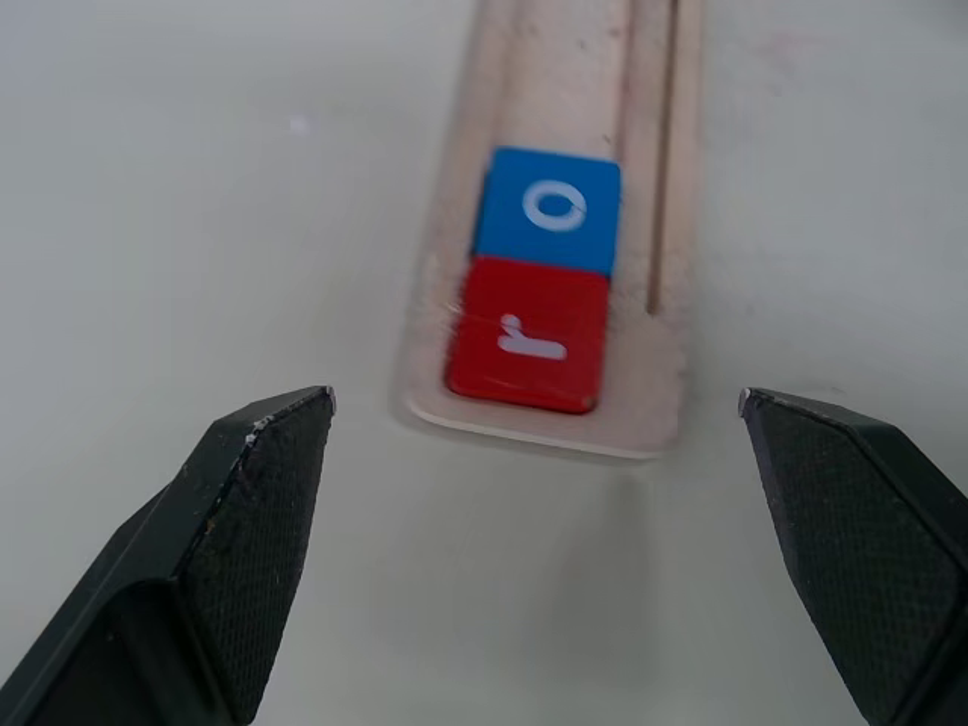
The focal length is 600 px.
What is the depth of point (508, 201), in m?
0.14
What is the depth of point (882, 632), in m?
0.07
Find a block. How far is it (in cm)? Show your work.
Location: (549, 204)
Opposite edges: (482, 198), (618, 220)
Apparent size = sqrt((618 - 482)^2 + (220 - 198)^2) = 138 px
Real size ≈ 3.2 cm
Distance = focal length * real size / apparent size = 600 * 3.2 / 138 = 13.9 cm
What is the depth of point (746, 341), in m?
0.13
